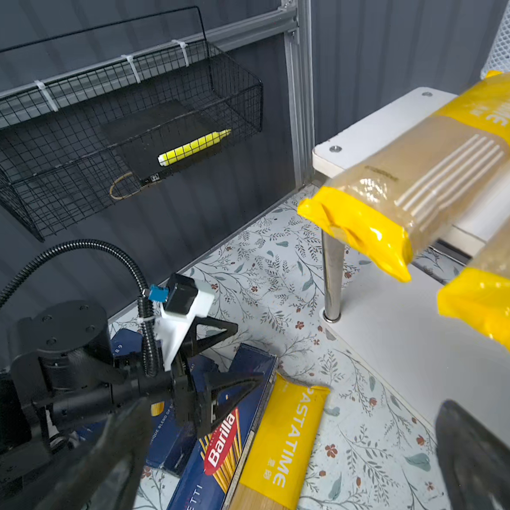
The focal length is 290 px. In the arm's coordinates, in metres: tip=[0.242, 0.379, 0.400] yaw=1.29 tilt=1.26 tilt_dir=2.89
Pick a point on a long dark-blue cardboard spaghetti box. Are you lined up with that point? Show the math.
Long dark-blue cardboard spaghetti box: pixel (203, 487)
Spot straight below the gripper: (293, 433)
Offset right in the picture ≈ -0.143 m
Offset up in the picture ≈ 0.037 m (measured parallel to the ground, though from here the point appears below the landing spot)
Picture right, in the arm's axes = (cos(yaw), sin(yaw)) = (cos(1.29), sin(1.29)) = (0.277, 0.961)
Picture up, in the arm's axes = (-sin(yaw), cos(yaw)) = (-0.961, 0.277)
Move = offset right × picture right + offset up × picture up = -0.143 × (0.277, 0.961) + 0.037 × (-0.961, 0.277) = (-0.075, -0.127) m
Goal = tip + move = (0.242, 0.379) + (-0.075, -0.127) = (0.167, 0.252) m
Distance to move = √((-0.075)² + (-0.127)²) = 0.147 m
Lined up (within 0.02 m)? 0.147 ≥ 0.02, so no
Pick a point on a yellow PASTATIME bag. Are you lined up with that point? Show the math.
Yellow PASTATIME bag: pixel (272, 480)
Spot straight below the gripper: (293, 433)
Offset right in the picture ≈ -0.055 m
Offset up in the picture ≈ 0.043 m (measured parallel to the ground, though from here the point appears below the landing spot)
Picture right, in the arm's axes = (cos(yaw), sin(yaw)) = (cos(1.29), sin(1.29)) = (0.277, 0.961)
Picture up, in the arm's axes = (-sin(yaw), cos(yaw)) = (-0.961, 0.277)
Move = offset right × picture right + offset up × picture up = -0.055 × (0.277, 0.961) + 0.043 × (-0.961, 0.277) = (-0.057, -0.041) m
Goal = tip + move = (0.242, 0.379) + (-0.057, -0.041) = (0.185, 0.338) m
Distance to move = √((-0.057)² + (-0.041)²) = 0.070 m
Lined up (within 0.02 m)? 0.070 ≥ 0.02, so no
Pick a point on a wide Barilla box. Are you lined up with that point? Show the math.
Wide Barilla box: pixel (171, 438)
Spot straight below the gripper: (293, 433)
Offset right in the picture ≈ -0.184 m
Offset up in the picture ≈ 0.081 m
Picture right, in the arm's axes = (cos(yaw), sin(yaw)) = (cos(1.29), sin(1.29)) = (0.277, 0.961)
Picture up, in the arm's axes = (-sin(yaw), cos(yaw)) = (-0.961, 0.277)
Move = offset right × picture right + offset up × picture up = -0.184 × (0.277, 0.961) + 0.081 × (-0.961, 0.277) = (-0.129, -0.154) m
Goal = tip + move = (0.242, 0.379) + (-0.129, -0.154) = (0.113, 0.225) m
Distance to move = √((-0.129)² + (-0.154)²) = 0.201 m
Lined up (within 0.02 m)? 0.201 ≥ 0.02, so no
